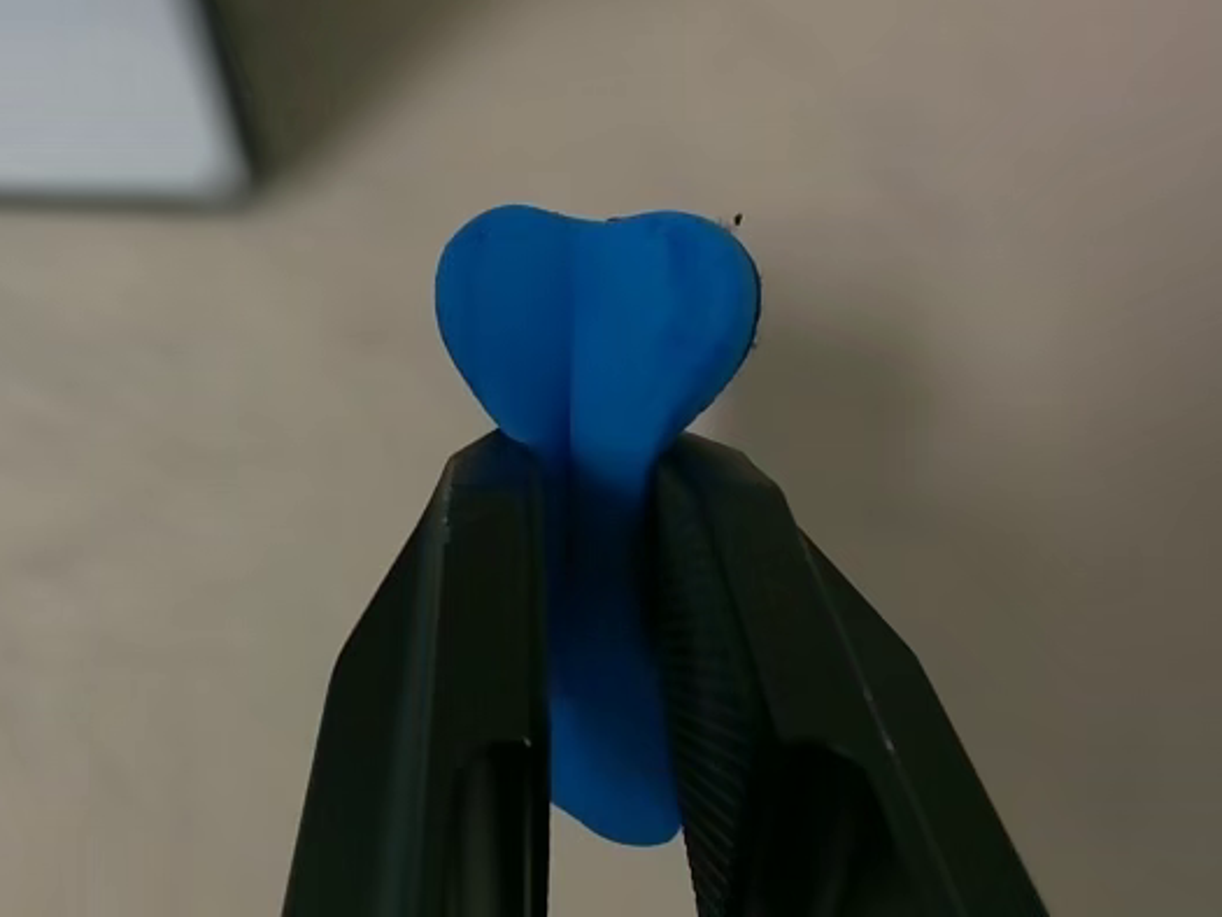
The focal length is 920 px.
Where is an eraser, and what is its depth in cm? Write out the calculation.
Location: (601, 329)
Endpoints: (575, 813), (601, 220)
Span in the image = sqrt((601 - 575)**2 + (813 - 220)**2) = 594 px
True span ~ 5.9 cm
Depth = focal length * true span / span in the image = 920 * 5.9 / 594 = 9.1 cm
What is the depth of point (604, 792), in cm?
9.0
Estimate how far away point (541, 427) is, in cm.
8.7
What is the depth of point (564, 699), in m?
0.091
